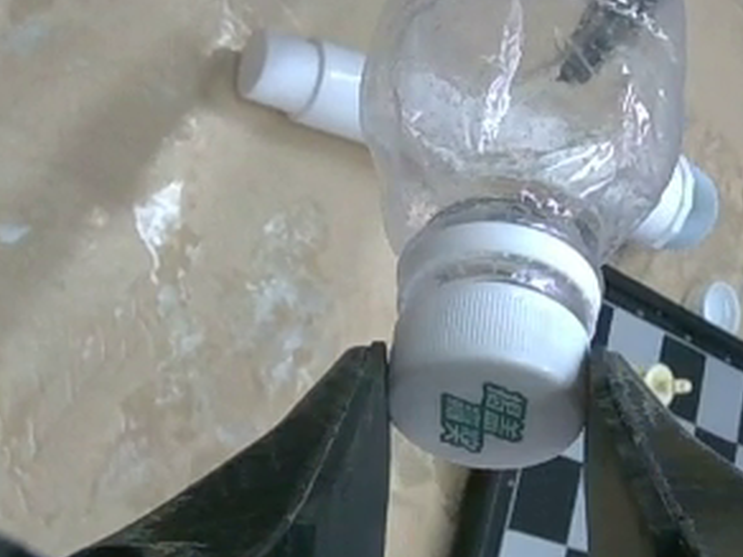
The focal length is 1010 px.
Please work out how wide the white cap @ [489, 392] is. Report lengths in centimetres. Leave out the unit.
2.7
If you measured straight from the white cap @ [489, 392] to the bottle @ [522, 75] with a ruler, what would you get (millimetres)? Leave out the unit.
52
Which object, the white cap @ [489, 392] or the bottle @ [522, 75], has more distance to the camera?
bottle
